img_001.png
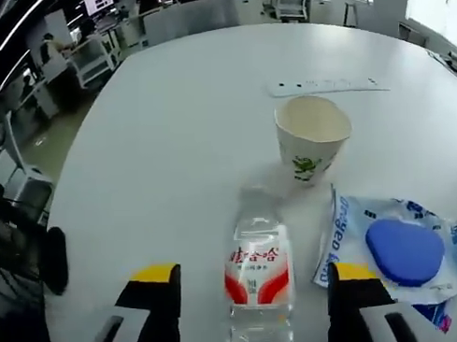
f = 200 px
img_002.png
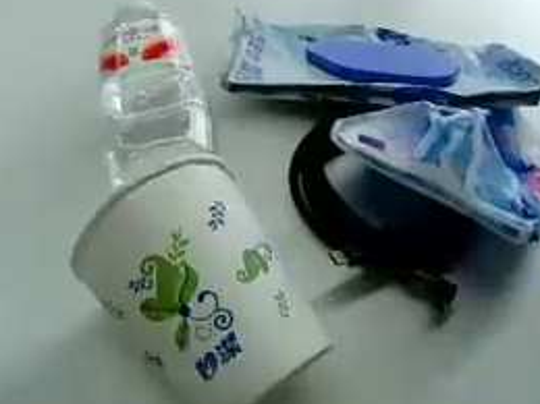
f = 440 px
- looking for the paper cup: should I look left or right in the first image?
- Right
